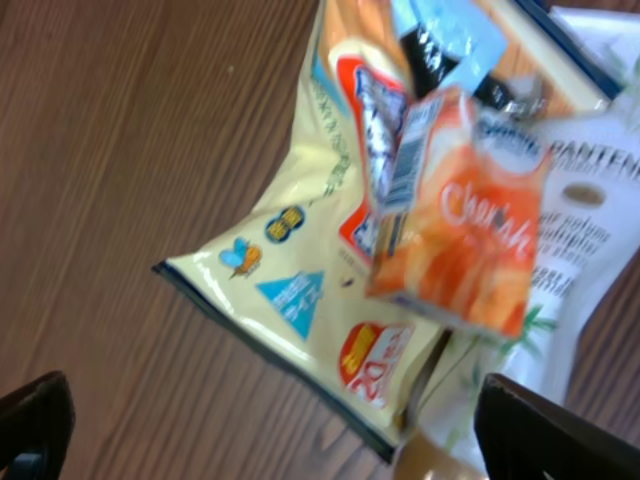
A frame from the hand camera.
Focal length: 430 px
Test item: indicate whether the Pantene tube at (627,151) is located left or right of the gripper.
=> right
How far forward is the Pantene tube at (627,151), measured from the fingertips along where the gripper points? Roughly is fine.
=> 77 mm
Looking at the wrist camera feed, what's the up/down separation between the Pantene tube at (627,151) and the gripper's pointing line? Roughly is fine.
=> 37 mm up
